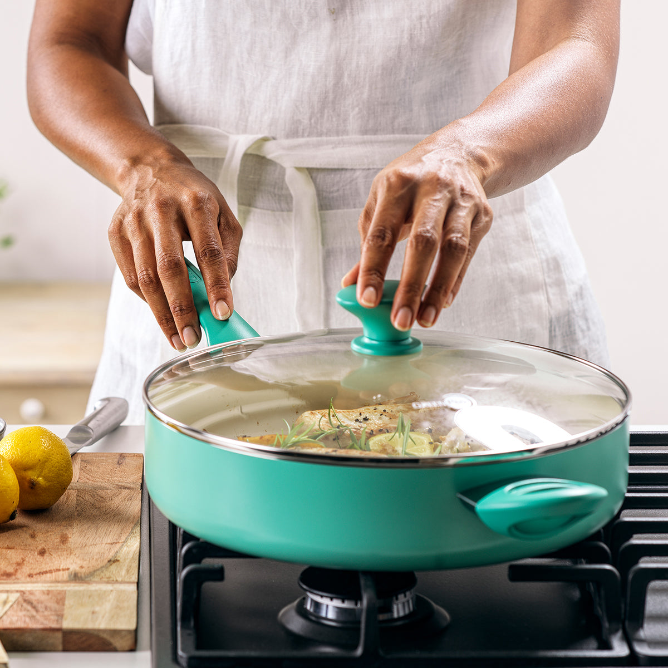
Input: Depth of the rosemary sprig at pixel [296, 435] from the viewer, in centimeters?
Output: 79.1 cm
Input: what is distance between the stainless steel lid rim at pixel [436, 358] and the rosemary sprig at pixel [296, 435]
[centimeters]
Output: 12.0 cm
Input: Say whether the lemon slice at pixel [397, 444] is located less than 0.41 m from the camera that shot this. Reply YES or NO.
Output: NO
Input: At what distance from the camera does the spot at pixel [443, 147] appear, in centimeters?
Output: 87.1 cm
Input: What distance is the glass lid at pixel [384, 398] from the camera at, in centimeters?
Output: 80.2 cm
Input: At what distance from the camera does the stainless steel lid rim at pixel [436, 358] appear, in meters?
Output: 0.847 m
